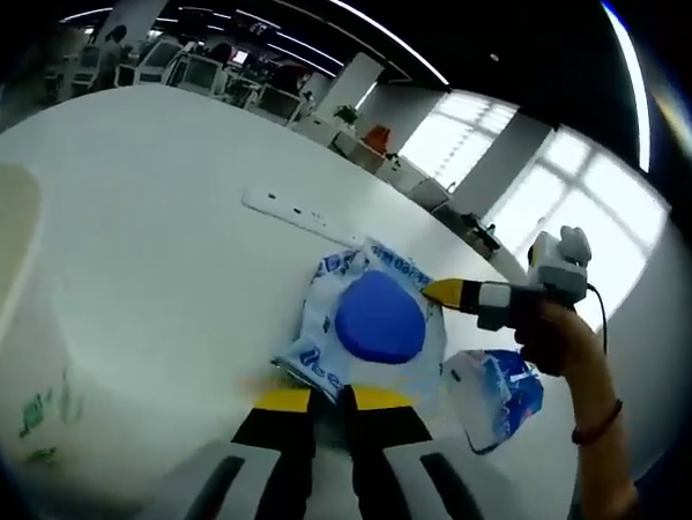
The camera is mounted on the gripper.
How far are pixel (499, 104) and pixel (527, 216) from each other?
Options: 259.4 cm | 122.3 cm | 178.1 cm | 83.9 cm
178.1 cm
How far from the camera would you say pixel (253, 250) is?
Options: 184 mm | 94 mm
184 mm
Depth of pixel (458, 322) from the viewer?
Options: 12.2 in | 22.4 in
12.2 in
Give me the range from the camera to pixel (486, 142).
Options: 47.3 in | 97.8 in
97.8 in
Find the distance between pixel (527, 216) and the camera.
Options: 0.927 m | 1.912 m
1.912 m
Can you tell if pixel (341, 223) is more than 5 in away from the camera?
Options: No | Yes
Yes
